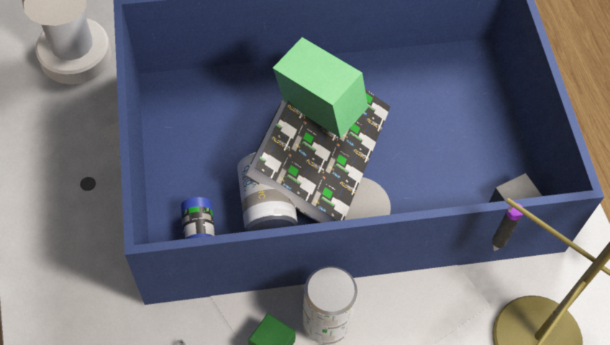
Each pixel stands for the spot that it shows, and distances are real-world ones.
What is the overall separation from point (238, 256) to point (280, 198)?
0.434 ft

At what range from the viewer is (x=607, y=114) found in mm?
2413

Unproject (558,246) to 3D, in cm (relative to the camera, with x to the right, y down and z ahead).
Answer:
(35.7, 10.4, 119.8)

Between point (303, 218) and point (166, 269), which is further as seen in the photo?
point (303, 218)

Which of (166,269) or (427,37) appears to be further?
(427,37)

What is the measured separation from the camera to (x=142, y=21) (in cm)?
124.5

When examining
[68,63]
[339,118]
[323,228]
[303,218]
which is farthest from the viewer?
[68,63]

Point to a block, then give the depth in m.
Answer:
(321,87), 1.119 m

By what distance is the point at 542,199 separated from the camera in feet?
3.510

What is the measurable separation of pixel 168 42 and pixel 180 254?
0.396m

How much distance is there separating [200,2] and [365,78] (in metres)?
0.296

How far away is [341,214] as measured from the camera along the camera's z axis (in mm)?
1185

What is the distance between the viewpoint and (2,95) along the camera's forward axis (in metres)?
1.330

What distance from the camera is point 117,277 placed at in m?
1.186

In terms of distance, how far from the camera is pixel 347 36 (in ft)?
4.416

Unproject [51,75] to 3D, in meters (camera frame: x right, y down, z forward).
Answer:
(-0.396, -0.152, 1.330)

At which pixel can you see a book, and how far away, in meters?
(316, 159), 1.195 meters

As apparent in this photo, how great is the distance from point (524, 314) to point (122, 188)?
22.13 inches

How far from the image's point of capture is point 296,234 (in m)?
1.039
